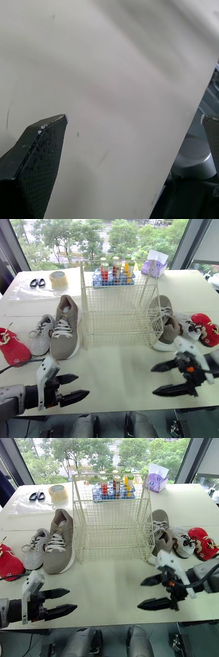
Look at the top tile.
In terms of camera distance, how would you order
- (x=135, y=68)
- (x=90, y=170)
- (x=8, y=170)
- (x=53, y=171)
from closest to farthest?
(x=8, y=170)
(x=53, y=171)
(x=90, y=170)
(x=135, y=68)

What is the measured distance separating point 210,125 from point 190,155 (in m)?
0.270

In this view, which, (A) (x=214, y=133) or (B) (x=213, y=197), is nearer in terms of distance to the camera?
(A) (x=214, y=133)

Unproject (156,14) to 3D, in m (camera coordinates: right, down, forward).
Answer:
(0.061, -0.125, 0.249)

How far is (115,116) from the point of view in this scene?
0.481ft

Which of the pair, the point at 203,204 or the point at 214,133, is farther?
the point at 203,204

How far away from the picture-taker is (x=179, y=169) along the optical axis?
1.135 feet

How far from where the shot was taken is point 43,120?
8.6cm

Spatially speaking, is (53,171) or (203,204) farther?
(203,204)

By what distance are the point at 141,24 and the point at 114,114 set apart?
13.0 cm

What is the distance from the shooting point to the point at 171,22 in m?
0.263

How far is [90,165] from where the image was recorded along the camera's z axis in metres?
0.117

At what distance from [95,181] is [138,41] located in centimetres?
15.2

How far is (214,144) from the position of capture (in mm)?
88

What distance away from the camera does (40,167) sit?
6.9cm

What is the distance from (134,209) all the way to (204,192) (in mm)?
190

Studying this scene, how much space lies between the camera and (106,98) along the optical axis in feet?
0.489

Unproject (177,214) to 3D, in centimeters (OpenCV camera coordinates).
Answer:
(9.5, 14.7, 26.9)

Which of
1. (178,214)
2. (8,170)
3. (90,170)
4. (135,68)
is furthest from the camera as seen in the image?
(178,214)

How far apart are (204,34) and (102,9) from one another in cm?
20.0

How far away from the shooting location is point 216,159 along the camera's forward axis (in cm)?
8.6

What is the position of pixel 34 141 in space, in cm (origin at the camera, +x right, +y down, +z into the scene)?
(-2.6, 1.1, 6.8)

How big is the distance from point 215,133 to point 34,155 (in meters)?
0.077
